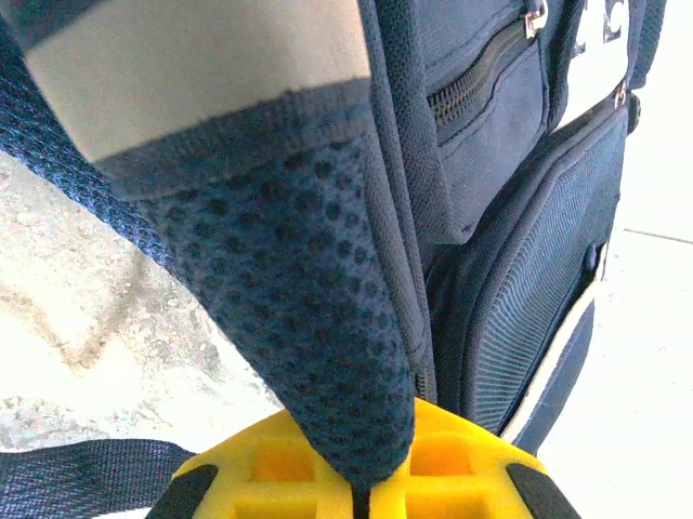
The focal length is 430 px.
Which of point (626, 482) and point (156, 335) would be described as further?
point (626, 482)

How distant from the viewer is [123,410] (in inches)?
5.95

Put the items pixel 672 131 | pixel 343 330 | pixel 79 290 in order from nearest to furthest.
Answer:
pixel 343 330 < pixel 79 290 < pixel 672 131

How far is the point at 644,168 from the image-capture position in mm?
653

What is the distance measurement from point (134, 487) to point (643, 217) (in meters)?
0.866

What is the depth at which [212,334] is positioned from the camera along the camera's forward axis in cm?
17.0

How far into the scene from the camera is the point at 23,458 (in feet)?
0.426

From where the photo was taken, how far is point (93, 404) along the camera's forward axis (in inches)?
5.62

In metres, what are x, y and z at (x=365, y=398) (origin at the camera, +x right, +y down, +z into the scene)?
(0.002, 0.019, 0.057)

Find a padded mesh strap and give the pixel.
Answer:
[293, 325]

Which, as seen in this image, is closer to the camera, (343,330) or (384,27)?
(343,330)

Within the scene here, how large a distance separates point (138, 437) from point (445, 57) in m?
0.167

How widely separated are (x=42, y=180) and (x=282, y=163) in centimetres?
10.6

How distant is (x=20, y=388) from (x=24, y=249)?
1.69 inches

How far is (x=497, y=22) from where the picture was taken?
0.430 ft

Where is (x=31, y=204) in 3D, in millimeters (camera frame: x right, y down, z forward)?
(-88, -15, 115)

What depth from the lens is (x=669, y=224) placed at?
0.733 metres

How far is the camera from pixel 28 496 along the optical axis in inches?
5.08
